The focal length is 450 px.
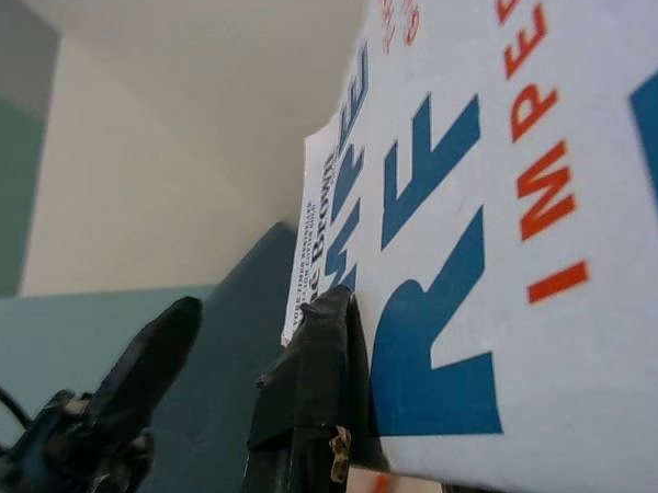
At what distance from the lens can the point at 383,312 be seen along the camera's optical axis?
8.6 centimetres

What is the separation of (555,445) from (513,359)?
0.010 meters

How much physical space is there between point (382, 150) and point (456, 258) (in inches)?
2.12

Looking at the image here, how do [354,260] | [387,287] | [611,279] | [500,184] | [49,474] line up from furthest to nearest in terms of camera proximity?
[49,474]
[354,260]
[387,287]
[500,184]
[611,279]

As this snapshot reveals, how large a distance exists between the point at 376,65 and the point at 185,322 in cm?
15.9

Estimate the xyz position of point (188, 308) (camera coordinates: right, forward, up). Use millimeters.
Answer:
(-73, 231, -32)

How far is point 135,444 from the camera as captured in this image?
0.683 ft

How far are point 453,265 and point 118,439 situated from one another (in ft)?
0.644

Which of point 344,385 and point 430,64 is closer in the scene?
point 344,385

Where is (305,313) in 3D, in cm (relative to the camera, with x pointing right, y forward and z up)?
(-0.5, 9.2, -1.4)

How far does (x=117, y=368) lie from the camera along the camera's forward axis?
21.5cm

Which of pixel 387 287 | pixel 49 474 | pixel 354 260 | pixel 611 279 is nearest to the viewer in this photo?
pixel 611 279

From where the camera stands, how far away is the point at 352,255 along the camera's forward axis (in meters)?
0.118

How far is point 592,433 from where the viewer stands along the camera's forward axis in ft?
0.137

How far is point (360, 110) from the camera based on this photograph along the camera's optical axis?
144 mm

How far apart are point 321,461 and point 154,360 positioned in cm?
17.7

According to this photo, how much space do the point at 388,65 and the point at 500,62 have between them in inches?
2.34

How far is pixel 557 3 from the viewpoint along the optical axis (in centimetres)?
6.1

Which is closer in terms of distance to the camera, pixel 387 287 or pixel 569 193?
pixel 569 193

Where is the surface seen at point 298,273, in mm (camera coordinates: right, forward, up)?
(-12, 178, -11)

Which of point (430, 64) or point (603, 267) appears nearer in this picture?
point (603, 267)

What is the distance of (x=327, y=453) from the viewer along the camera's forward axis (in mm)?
63

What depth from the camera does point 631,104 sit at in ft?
0.150
